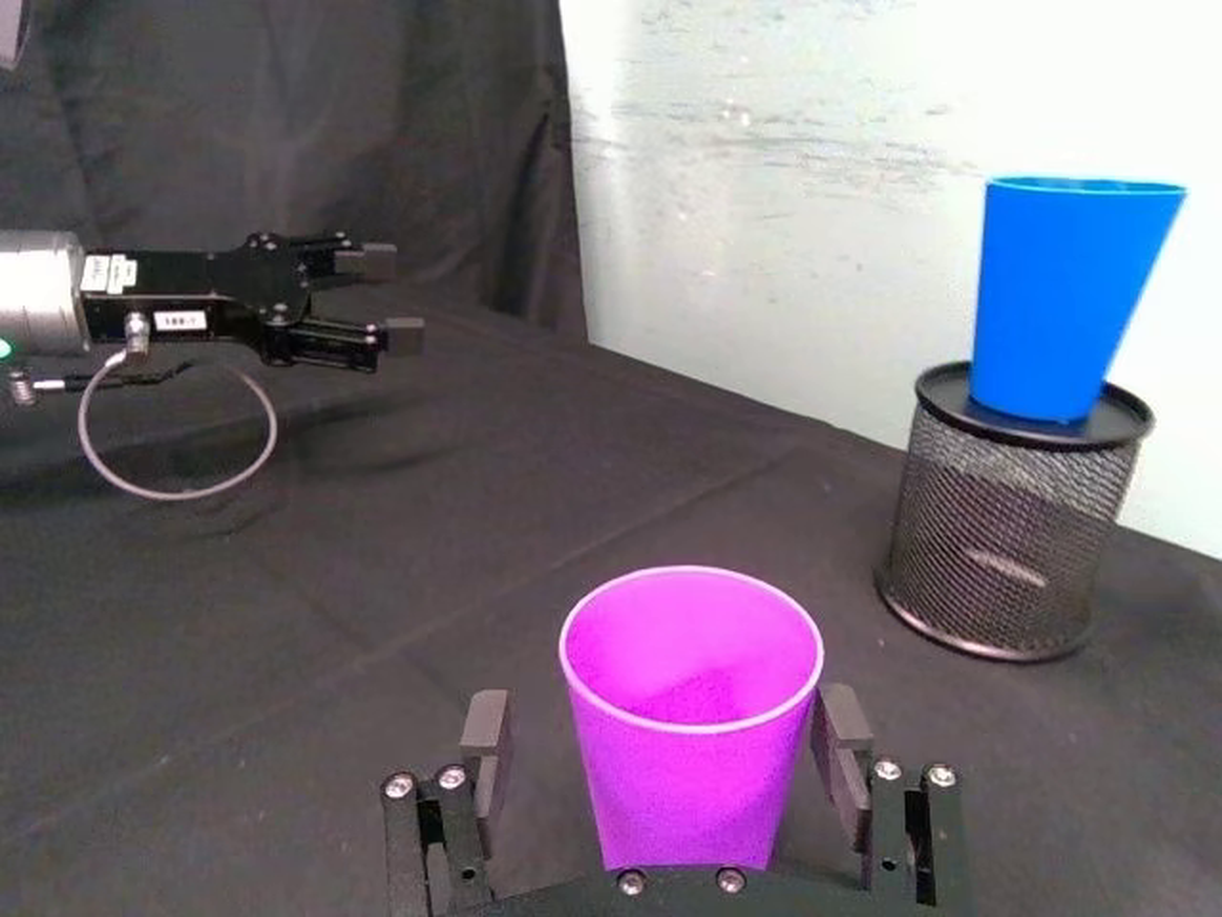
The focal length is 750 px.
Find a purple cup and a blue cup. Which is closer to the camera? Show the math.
Purple cup: pixel (694, 663), depth ≈ 22.2 cm
Blue cup: pixel (1072, 247), depth ≈ 24.7 cm
Comparison: 22.2 < 24.7
Answer: purple cup
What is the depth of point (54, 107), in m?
0.669
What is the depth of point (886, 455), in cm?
46.8
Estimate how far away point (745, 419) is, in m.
0.524
